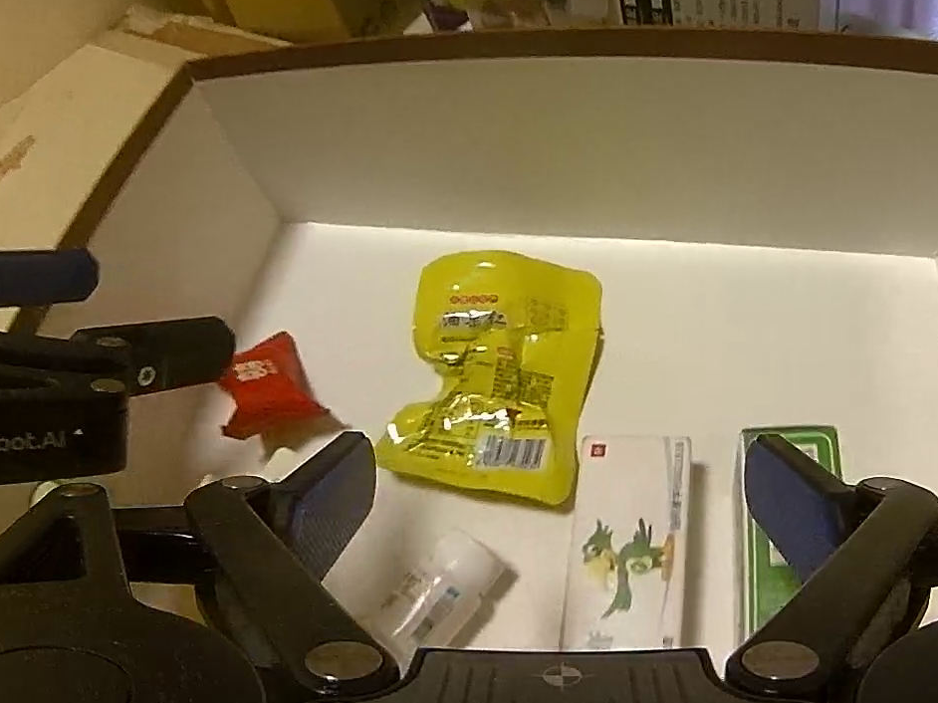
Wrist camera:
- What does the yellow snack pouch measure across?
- ~70 millimeters
